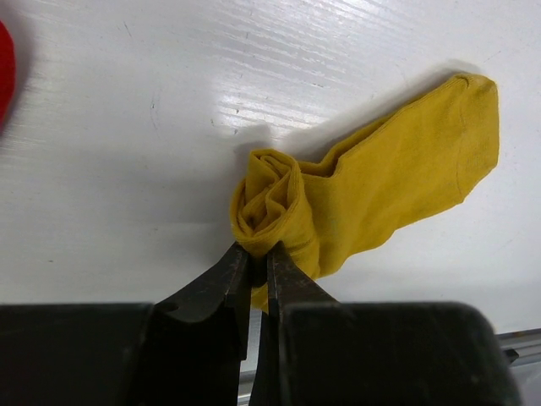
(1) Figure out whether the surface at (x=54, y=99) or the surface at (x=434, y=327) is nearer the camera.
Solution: The surface at (x=434, y=327).
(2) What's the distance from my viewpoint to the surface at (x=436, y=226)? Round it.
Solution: 0.22 metres.
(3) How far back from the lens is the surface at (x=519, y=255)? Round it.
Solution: 0.29 metres.
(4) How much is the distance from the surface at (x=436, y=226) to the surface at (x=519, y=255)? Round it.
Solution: 0.13 metres.
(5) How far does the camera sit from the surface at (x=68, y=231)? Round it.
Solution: 0.14 metres.
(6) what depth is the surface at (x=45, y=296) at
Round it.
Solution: 0.15 metres.
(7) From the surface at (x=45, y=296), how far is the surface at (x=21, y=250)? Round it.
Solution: 0.03 metres.
